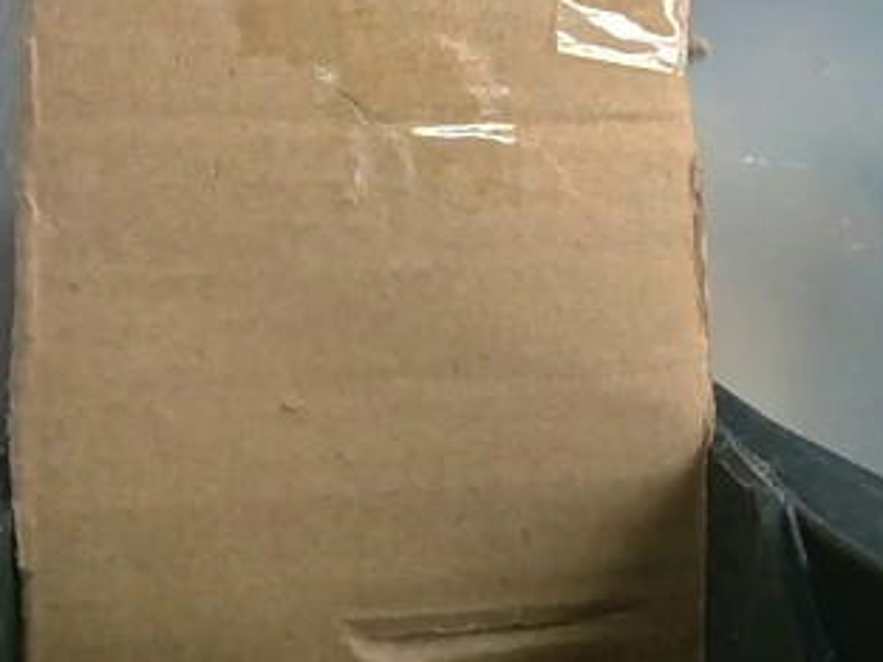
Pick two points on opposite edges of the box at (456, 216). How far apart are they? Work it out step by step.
Real size ≈ 5.8 cm
Opposite edges: (20, 212), (697, 219)
Size in pixels = sqrt((697 - 20)^2 + (219 - 212)^2) = 677 px
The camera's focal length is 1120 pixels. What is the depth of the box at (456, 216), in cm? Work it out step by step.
Distance = focal length * real size / size in pixels = 1120 * 5.8 / 677 = 9.6 cm
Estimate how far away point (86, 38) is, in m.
0.092
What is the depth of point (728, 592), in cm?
9.7
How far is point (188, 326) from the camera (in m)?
0.091
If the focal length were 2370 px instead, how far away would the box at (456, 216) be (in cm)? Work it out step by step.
Distance = focal length * real size / size in pixels = 2370 * 5.8 / 677 = 20.3 cm
